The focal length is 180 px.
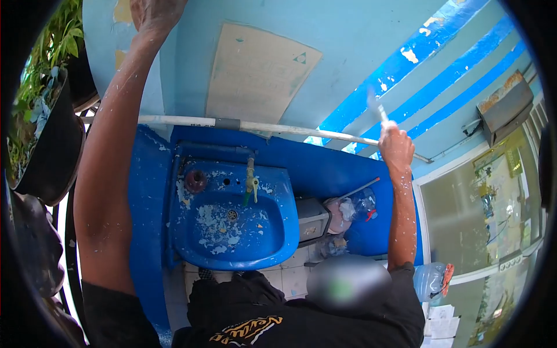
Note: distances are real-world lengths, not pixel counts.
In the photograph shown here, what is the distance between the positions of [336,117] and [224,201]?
62.6 cm

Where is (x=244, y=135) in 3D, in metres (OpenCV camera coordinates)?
(-0.131, -0.119, 0.636)

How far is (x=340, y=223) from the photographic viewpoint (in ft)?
4.515

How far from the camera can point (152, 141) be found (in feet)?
1.359

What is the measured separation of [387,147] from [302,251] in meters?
1.545

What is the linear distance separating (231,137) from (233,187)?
237 millimetres

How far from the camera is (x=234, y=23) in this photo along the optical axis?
0.789 ft

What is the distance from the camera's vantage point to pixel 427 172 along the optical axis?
92.4 cm

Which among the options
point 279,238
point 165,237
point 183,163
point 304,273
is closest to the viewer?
point 165,237

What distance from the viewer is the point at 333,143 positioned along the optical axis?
710 mm

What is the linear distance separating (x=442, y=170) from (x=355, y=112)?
91.4 cm

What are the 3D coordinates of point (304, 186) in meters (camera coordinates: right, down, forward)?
(0.186, 0.139, 1.357)

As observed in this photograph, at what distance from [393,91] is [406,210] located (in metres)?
0.346

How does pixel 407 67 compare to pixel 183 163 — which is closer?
pixel 407 67

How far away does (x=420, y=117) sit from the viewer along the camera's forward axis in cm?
54.6

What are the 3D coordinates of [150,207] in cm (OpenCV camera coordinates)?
(-34.7, 10.5, 37.5)

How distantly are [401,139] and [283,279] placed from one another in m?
1.609

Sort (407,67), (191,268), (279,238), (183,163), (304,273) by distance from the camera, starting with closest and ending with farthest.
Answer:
(407,67) < (183,163) < (279,238) < (191,268) < (304,273)

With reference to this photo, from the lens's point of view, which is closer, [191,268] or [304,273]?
[191,268]

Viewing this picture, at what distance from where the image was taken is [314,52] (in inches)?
12.54

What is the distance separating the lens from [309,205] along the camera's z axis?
113.6 cm

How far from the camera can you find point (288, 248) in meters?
0.737
